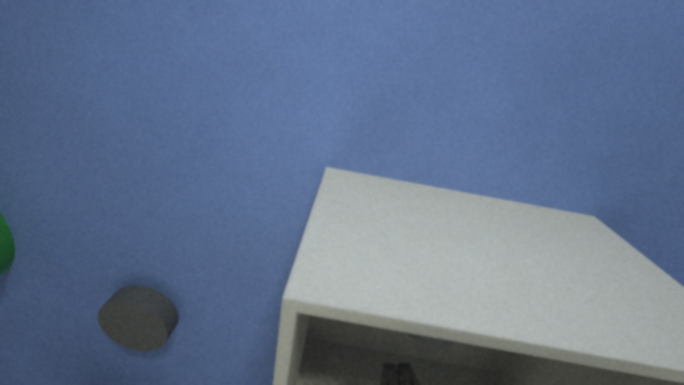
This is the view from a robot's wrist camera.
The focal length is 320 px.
Input: What distance is the bin located at column 470, row 293 from the camera at? [centimeters] A rough figure will do.
Output: 9 centimeters.
Input: What's the distance to the cap located at column 138, row 318 from the camera position? [centimeters] A rough figure will do.
Output: 20 centimeters.
Input: The spot at column 407, row 140 — depth? [centimeters] A rough figure will do.
Output: 15 centimeters.
Input: So how far away from us is the spot at column 73, row 158 in this picture? [centimeters] A rough figure will do.
Output: 17 centimeters.
Input: Compared with the spot at column 188, row 309, is the spot at column 269, row 230 farther from the camera?
Output: No.
Input: What's farther from the viewpoint: the spot at column 401, row 344 or the spot at column 473, row 31?
Output: The spot at column 401, row 344.
Input: What depth would a depth sensor at the camera report for the spot at column 478, row 347? [centimeters] A rough figure will do.
Output: 20 centimeters.
